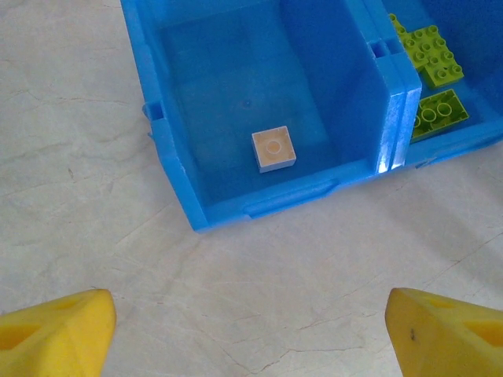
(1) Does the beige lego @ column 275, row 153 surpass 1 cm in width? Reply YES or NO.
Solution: YES
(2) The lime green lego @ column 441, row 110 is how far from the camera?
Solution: around 28.7 cm
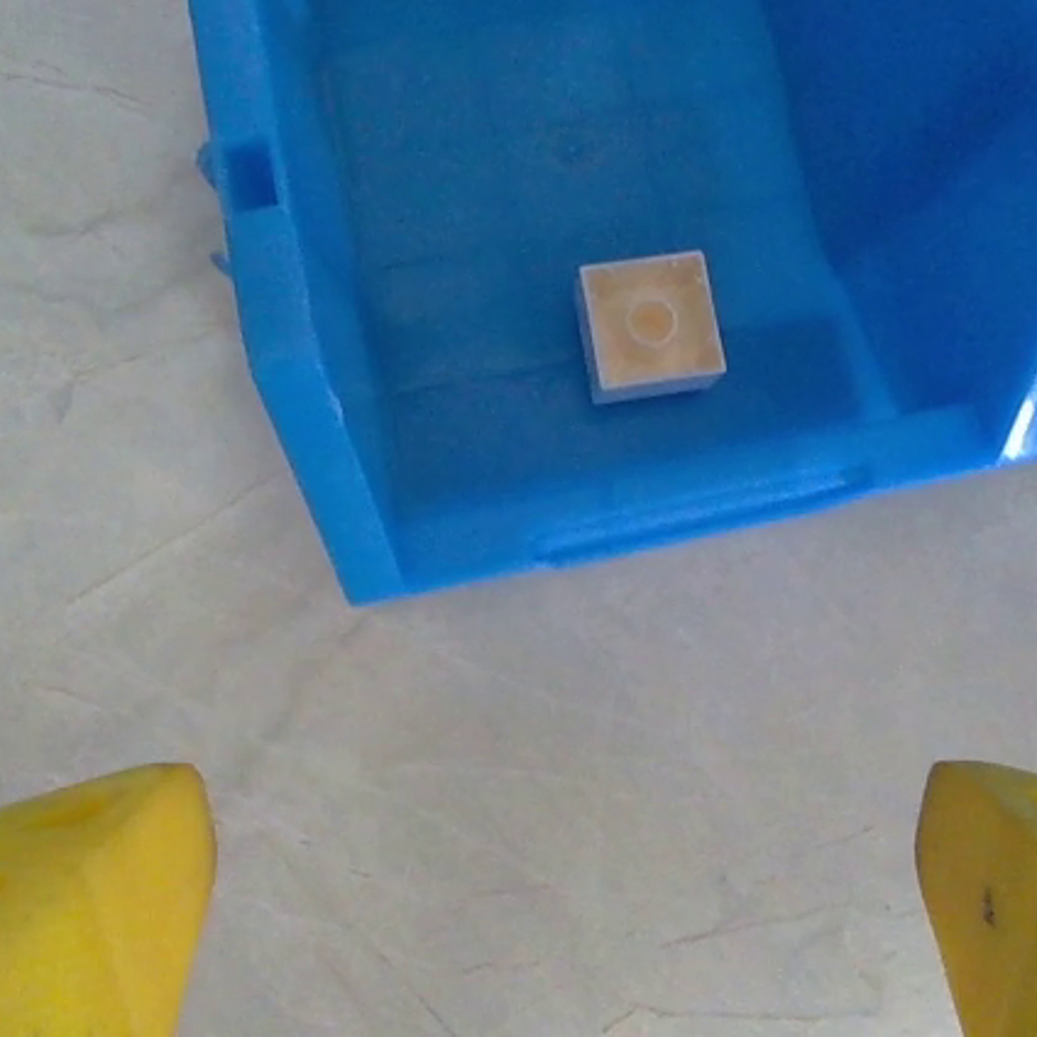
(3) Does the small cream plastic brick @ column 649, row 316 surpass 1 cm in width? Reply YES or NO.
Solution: YES
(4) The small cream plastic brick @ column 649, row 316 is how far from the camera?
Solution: around 23.9 cm
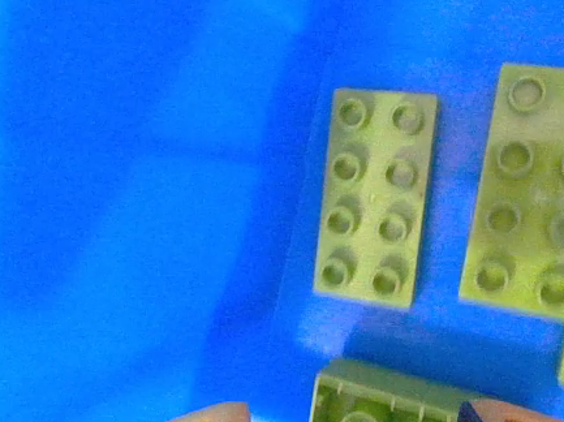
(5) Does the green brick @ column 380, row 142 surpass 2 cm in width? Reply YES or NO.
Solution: YES
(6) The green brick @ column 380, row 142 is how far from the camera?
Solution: around 15.4 cm
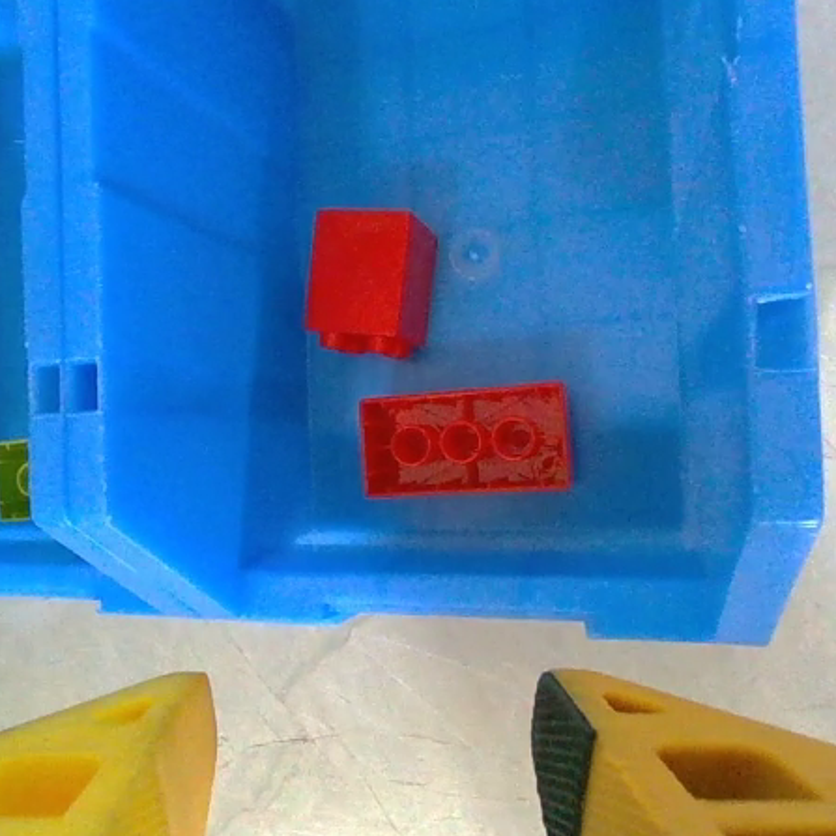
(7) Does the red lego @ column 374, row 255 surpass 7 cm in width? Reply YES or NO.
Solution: NO
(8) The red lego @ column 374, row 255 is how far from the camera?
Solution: around 22.8 cm
